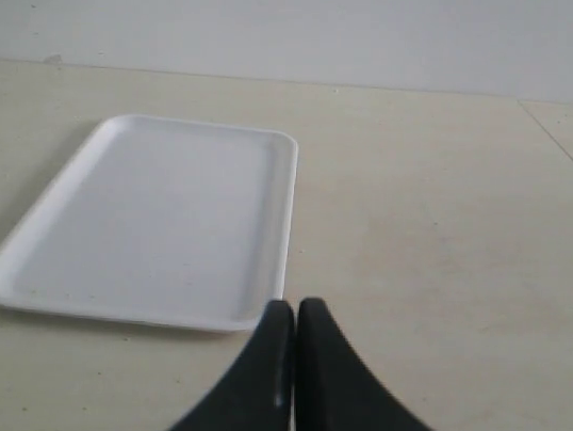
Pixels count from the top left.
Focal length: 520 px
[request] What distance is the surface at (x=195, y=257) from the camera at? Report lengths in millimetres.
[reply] 391 mm
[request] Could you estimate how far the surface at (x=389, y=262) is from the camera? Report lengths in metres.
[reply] 0.407 m
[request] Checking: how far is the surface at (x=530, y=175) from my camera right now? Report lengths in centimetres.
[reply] 53.6 cm
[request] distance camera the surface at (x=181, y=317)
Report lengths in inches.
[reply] 13.5 in
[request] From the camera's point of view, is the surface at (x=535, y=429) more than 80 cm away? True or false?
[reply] False
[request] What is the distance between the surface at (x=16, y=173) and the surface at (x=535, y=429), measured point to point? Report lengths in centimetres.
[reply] 42.7 cm
